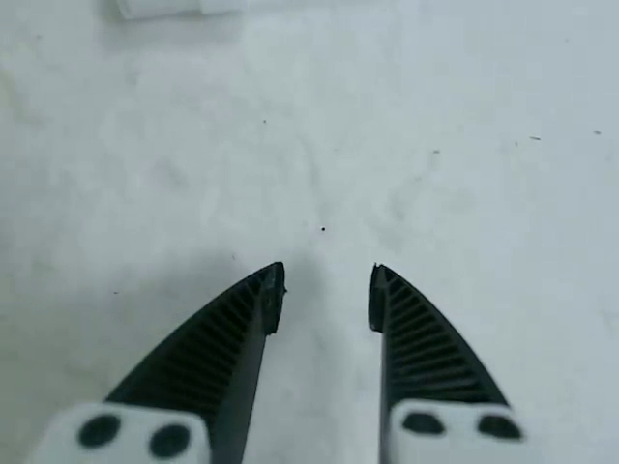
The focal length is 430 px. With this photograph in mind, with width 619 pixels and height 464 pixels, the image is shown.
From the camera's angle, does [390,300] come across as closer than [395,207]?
Yes

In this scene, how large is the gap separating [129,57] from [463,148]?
0.456 feet

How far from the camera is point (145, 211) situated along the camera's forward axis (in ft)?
0.514

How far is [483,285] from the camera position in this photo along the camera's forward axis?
173 mm

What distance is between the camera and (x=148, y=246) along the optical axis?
0.154 meters

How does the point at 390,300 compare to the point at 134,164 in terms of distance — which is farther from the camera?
the point at 134,164

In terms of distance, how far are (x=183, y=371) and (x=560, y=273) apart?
157mm

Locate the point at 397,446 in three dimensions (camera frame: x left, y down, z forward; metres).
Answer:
(-0.014, 0.037, 0.075)

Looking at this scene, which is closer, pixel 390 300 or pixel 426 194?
pixel 390 300

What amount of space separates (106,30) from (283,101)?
7.3 centimetres

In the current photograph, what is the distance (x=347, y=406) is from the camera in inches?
6.04

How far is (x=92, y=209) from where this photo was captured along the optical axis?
15.4 cm

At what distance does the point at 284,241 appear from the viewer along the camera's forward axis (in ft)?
0.534

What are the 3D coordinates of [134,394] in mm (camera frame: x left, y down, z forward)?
(35, 31, 83)

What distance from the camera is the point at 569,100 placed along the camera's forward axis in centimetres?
20.0

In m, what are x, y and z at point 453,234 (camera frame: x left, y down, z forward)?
(-0.054, 0.001, 0.176)

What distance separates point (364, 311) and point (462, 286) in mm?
42

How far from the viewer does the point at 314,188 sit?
0.169 m

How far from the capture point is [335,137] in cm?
17.6

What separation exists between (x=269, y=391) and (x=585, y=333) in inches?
5.03

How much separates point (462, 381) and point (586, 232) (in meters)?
0.128
